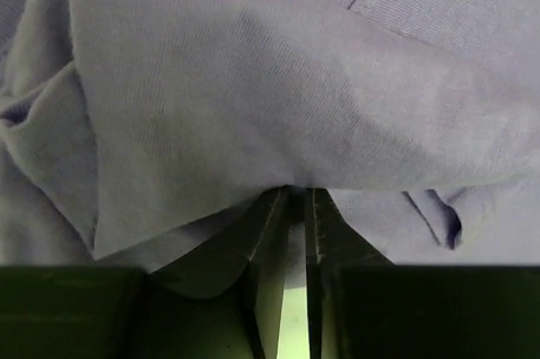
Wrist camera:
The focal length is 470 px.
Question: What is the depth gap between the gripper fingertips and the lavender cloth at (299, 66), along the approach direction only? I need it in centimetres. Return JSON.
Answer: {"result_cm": 1.1}

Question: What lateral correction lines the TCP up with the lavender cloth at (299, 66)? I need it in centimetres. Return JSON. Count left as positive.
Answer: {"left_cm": -0.2}

